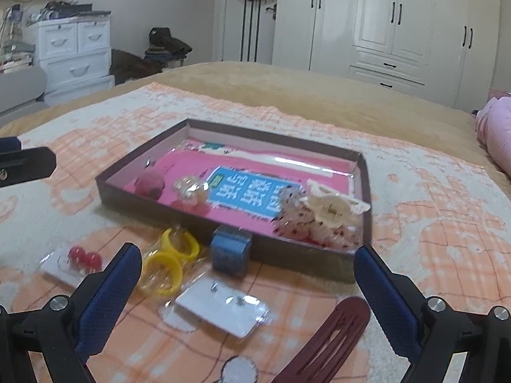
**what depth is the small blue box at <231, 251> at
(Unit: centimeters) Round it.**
approximately 21 cm

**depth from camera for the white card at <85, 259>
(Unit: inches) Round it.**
approximately 7 in

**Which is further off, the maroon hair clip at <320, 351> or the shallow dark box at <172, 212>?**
the shallow dark box

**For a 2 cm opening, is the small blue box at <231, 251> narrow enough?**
no

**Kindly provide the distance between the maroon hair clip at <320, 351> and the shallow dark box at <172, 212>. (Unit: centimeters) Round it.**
approximately 18 cm

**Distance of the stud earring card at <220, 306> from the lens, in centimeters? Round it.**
approximately 18 cm

